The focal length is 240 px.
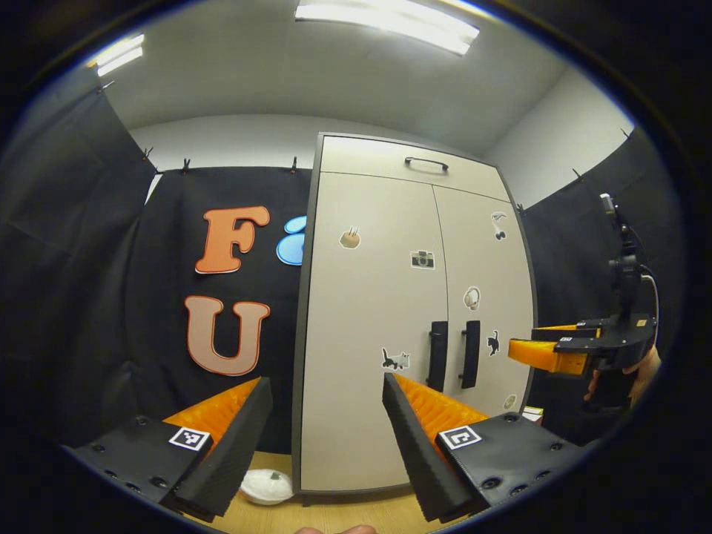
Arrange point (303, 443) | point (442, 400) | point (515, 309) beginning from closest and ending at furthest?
1. point (442, 400)
2. point (303, 443)
3. point (515, 309)

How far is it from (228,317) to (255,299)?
0.402ft

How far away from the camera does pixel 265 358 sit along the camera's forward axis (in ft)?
2.356

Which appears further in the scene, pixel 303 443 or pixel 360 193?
pixel 360 193

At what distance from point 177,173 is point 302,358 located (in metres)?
1.130

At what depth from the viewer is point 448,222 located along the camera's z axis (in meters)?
0.478

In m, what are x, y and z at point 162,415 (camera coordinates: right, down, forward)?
(-0.698, 0.648, 0.488)

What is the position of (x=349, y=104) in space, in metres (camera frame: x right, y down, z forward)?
(0.007, -1.908, 1.913)

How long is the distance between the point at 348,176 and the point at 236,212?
0.590 metres

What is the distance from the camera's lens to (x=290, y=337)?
29.84 inches

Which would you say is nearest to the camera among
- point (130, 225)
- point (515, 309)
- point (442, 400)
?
point (442, 400)

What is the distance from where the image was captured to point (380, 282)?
1.344 ft

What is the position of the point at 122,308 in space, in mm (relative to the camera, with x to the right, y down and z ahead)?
(-803, 167, 512)

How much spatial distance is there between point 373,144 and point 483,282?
452 millimetres

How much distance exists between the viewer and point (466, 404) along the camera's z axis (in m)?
0.359

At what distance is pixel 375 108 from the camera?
194.8 cm

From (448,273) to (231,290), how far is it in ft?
2.285

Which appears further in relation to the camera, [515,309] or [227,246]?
[227,246]

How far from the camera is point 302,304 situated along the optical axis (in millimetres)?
380

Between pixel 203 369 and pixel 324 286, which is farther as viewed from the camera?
pixel 203 369

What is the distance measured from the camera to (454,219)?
48.5 centimetres

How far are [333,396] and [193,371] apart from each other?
2.116 ft

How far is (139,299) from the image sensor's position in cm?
57.6
